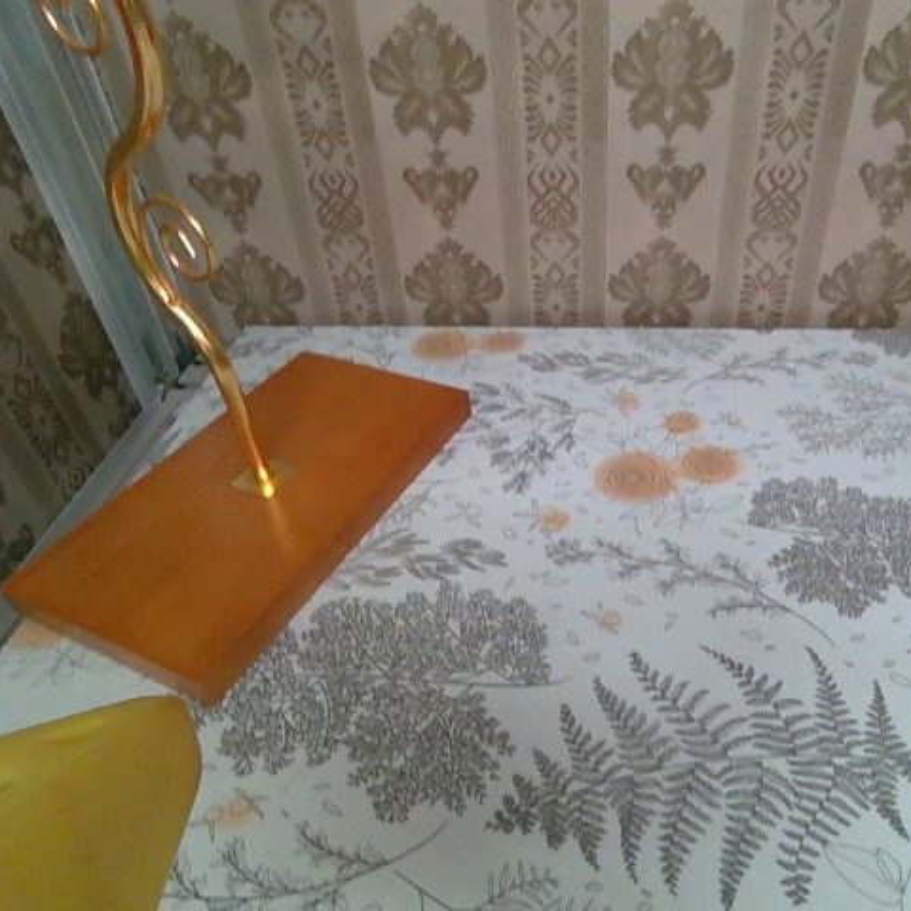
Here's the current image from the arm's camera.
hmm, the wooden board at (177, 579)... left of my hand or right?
left
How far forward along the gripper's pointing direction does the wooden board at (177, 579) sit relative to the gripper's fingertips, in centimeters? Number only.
19.9
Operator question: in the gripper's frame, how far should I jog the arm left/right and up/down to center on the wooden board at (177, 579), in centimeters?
16.7 left / 11.9 down
